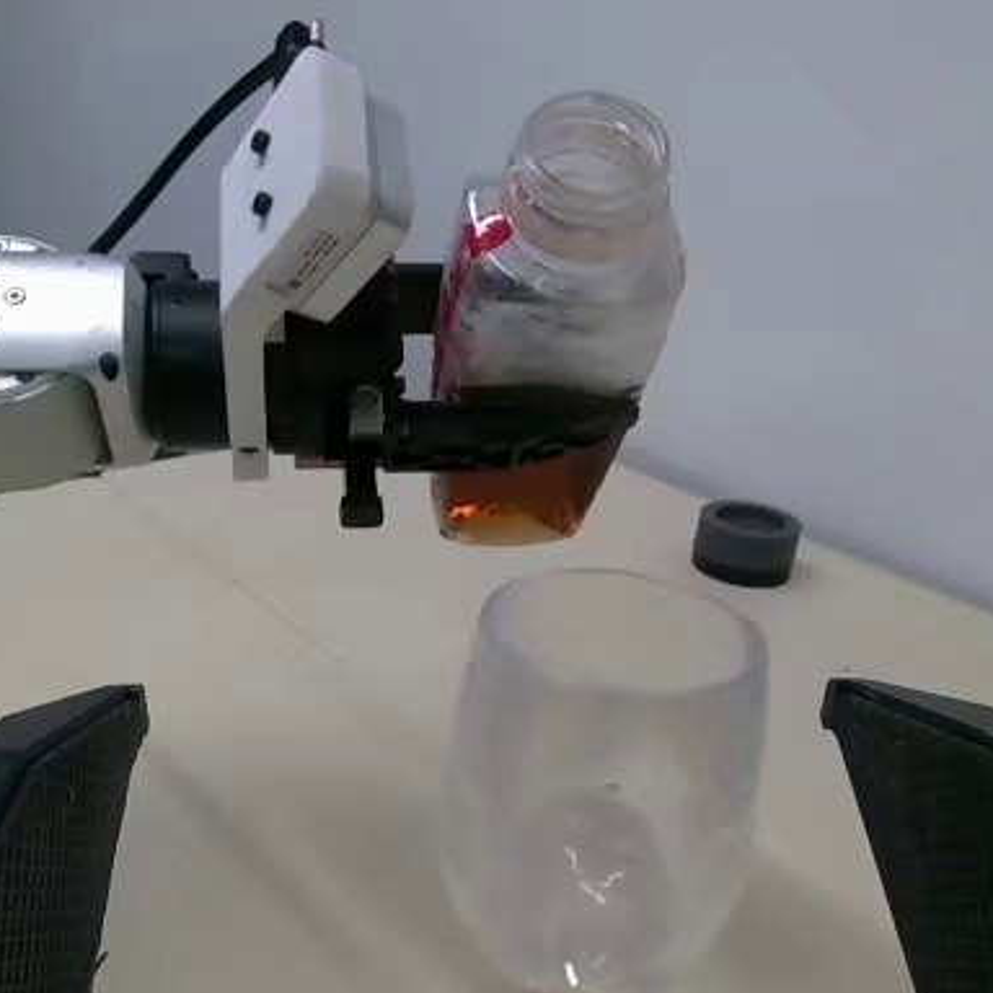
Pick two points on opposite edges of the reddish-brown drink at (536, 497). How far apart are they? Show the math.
Physical size ≈ 5.2 cm
Edges: (439, 521), (602, 481)
Size in pixels = √((602 − 439)² + (521 − 481)²) = 168 px
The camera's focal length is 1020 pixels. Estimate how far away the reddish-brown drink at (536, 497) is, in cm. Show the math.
Depth = focal length × physical size / size in pixels = 1020 × 5.2 / 168 = 31.6 cm
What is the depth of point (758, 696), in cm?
20.7
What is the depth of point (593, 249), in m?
0.239
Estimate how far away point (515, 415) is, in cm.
27.6
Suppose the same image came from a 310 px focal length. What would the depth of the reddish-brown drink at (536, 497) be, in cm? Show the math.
Depth = focal length × physical size / size in pixels = 310 × 5.2 / 168 = 9.6 cm
